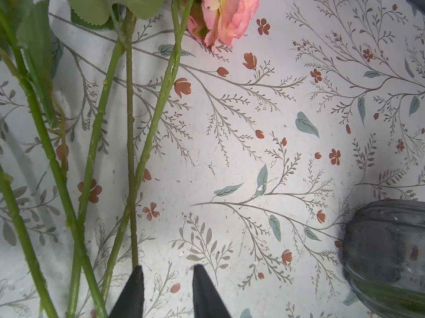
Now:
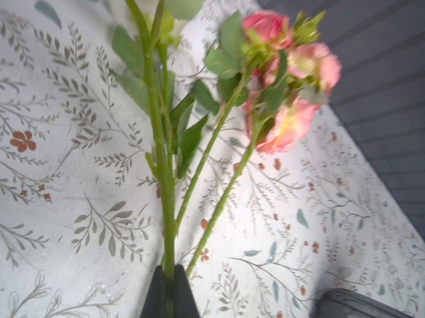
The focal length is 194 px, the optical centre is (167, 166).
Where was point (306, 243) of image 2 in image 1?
[317, 155]
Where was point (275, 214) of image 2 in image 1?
[257, 131]
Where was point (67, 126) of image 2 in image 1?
out of view
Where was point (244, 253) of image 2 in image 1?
[216, 193]
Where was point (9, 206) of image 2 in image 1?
out of view
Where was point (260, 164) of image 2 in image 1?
[220, 70]
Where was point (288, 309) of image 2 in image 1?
[299, 244]
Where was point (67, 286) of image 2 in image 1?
out of view
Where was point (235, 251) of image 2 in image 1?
[200, 194]
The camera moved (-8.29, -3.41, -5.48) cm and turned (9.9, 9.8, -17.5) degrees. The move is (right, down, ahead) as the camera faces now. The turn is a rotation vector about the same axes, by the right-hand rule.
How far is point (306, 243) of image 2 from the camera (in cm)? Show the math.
In image 1: (317, 155)
Lens distortion: small, but non-square pixels can throw off triangulation
Depth by eye ≈ 26.4 cm
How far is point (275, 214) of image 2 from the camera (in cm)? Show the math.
In image 1: (257, 131)
Lens distortion: small
Corrected for the turn = (257, 131) rotated by (-9.9, -9.8, 17.5) degrees = (220, 187)
Shift in x = 220 - 275 = -55 px
Pixels from centre = 220 - 167 = 53 px
Depth = (focal length × move right - pixels from centre × move ahead) / shift = (194 × (-8.29) - 53 × (-5.48)) / (-55) = (-1608.26 - (-290.44)) / (-55) = -1317.82 / (-55) = 24.0 cm
